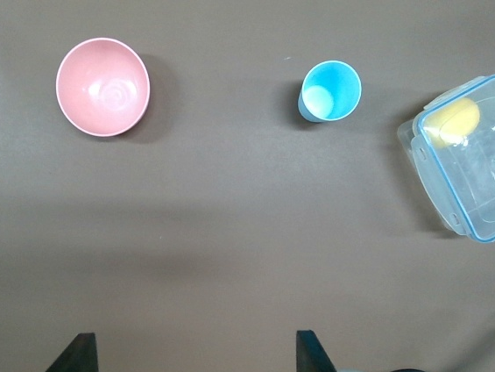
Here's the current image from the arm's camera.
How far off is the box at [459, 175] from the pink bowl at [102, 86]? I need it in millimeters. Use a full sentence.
As the crow flies, the pink bowl at [102, 86] to the box at [459, 175] is 535 millimeters.
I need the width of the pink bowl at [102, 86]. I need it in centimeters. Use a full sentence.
The width of the pink bowl at [102, 86] is 13.4 centimeters.
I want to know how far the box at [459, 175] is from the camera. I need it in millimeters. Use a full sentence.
Measured from the camera, the box at [459, 175] is 471 millimeters away.
